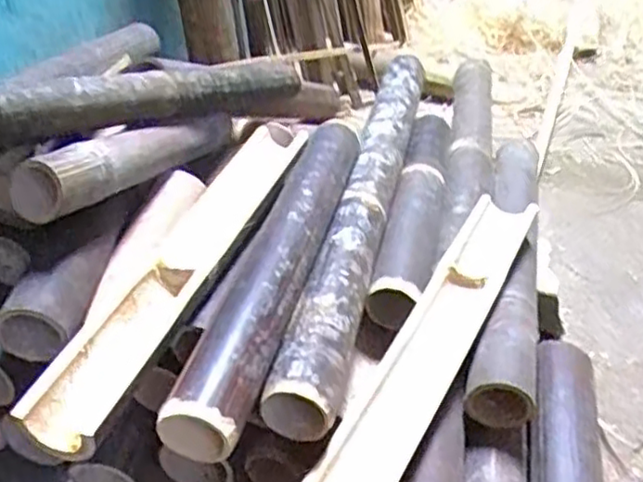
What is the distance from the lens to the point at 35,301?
1.988ft

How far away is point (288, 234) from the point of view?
2.186ft

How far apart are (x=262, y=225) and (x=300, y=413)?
214 millimetres

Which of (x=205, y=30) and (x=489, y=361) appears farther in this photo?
(x=205, y=30)

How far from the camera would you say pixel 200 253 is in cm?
75.3

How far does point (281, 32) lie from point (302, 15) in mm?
62

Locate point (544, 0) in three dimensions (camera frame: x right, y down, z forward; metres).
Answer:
(0.539, -0.583, 1.666)

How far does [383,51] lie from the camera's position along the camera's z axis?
1.480 m

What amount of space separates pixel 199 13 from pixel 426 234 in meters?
0.765

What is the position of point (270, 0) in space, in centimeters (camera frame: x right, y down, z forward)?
(-10.7, -50.4, 144.0)

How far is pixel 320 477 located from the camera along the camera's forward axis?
21.74 inches

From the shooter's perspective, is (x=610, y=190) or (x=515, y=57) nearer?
(x=610, y=190)

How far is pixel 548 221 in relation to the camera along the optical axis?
40.55 inches

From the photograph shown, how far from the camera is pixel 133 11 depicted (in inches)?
46.33

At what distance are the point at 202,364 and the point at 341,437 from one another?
0.143 m

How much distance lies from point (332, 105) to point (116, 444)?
0.820 meters

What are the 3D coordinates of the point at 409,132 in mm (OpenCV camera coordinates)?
(120, -149, 940)

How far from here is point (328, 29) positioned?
1529mm

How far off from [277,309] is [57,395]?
0.187 meters

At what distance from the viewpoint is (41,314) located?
24.05 inches

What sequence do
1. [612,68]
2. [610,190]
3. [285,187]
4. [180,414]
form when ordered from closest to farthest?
1. [180,414]
2. [285,187]
3. [610,190]
4. [612,68]

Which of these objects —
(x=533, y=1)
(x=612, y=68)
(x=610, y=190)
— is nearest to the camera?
(x=610, y=190)

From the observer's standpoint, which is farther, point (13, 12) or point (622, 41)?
point (622, 41)
